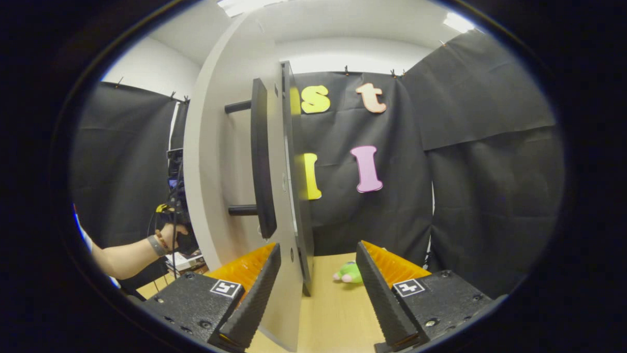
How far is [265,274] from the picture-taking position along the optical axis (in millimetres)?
86

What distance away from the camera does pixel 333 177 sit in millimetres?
945

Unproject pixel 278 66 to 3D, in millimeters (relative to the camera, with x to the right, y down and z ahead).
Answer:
(-107, -381, 392)

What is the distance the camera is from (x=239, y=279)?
0.072m

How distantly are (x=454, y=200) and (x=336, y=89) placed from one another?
1062mm

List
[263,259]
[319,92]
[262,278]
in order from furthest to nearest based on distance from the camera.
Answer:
1. [319,92]
2. [263,259]
3. [262,278]

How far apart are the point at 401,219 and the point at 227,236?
38.87 inches

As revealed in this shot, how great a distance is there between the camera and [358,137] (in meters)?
0.937

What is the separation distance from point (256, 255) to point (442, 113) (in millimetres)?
1018

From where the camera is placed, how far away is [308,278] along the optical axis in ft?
1.460

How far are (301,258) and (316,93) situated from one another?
1.051 metres

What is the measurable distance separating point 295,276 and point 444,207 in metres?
0.891

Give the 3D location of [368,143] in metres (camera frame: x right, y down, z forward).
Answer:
(0.324, -0.219, 0.920)

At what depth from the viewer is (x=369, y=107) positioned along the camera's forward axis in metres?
0.926

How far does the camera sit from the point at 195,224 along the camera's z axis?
0.090 m

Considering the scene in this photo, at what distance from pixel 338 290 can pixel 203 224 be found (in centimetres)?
64.4

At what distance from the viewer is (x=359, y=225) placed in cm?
90.7

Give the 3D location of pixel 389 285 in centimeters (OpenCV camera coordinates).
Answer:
(4.0, 6.5, 6.3)

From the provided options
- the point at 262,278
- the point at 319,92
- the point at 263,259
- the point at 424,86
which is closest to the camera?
the point at 262,278

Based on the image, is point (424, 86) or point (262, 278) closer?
point (262, 278)

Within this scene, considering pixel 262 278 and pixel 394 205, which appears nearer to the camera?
pixel 262 278

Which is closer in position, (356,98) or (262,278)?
(262,278)

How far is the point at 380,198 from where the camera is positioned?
0.894 meters
